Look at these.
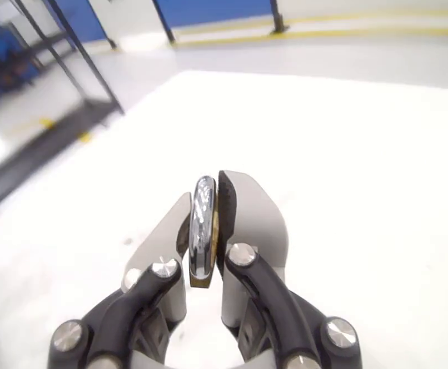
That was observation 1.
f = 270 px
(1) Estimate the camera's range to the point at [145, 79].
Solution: 106.2 inches.
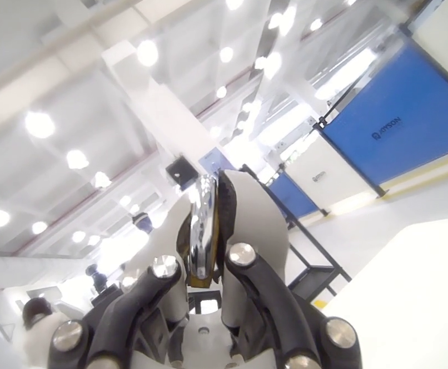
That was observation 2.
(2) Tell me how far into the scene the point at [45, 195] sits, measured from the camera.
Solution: 135.2 inches.
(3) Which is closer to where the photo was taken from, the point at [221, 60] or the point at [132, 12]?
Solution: The point at [132, 12].
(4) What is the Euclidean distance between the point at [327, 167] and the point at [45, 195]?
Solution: 151.1 inches.
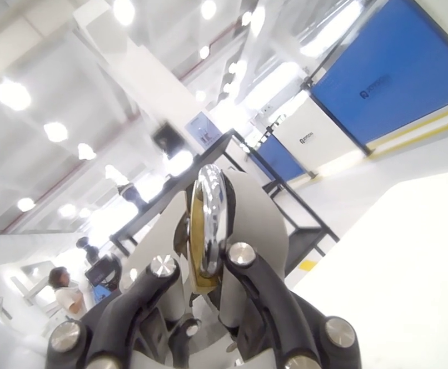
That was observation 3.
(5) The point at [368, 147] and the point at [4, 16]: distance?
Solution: 143.6 inches.
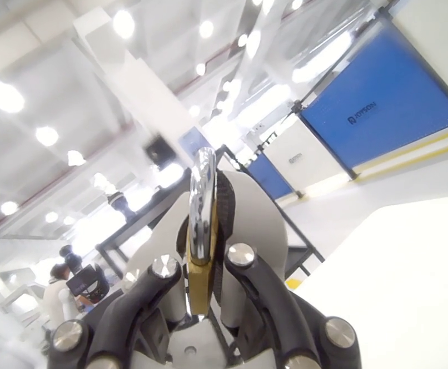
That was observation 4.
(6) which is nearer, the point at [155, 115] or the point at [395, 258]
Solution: The point at [395, 258].
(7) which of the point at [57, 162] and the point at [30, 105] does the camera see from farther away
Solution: The point at [57, 162].
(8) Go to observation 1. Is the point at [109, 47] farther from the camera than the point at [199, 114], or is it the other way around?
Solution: The point at [109, 47].
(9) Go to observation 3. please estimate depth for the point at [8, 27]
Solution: 71.0 inches.
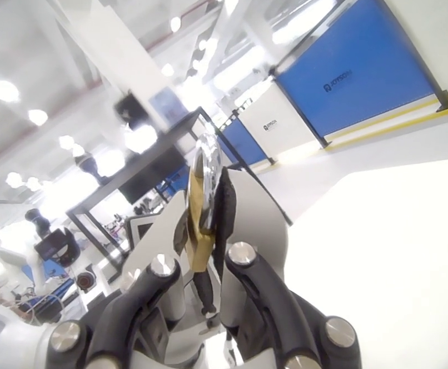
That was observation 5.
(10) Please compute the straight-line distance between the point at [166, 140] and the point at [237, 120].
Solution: 126.5 inches.
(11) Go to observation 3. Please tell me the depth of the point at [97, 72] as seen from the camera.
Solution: 116.2 inches.
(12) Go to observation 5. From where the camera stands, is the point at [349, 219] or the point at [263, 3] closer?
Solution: The point at [349, 219].
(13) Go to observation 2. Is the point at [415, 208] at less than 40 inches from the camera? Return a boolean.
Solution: False
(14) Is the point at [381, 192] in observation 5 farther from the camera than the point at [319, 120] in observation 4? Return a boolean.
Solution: False
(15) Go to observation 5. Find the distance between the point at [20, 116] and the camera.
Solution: 129.9 inches.
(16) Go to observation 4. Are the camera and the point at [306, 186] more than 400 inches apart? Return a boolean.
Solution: False
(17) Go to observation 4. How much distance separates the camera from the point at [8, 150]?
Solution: 113.2 inches.
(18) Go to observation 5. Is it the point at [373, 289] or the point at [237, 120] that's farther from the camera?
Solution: The point at [237, 120].
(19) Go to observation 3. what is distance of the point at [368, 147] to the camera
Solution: 127.1 inches.
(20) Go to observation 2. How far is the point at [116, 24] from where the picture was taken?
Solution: 84.6 inches.
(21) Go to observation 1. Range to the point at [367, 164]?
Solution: 12.1 inches.
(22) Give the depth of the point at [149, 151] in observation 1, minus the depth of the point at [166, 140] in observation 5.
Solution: -39.4 inches.
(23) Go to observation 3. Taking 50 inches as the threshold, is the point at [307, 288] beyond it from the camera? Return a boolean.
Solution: False
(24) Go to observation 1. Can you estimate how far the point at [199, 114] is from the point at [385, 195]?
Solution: 13.6 inches.
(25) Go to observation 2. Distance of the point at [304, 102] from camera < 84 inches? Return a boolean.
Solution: False
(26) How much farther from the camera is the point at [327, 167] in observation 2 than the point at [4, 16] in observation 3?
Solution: 77.0 inches.
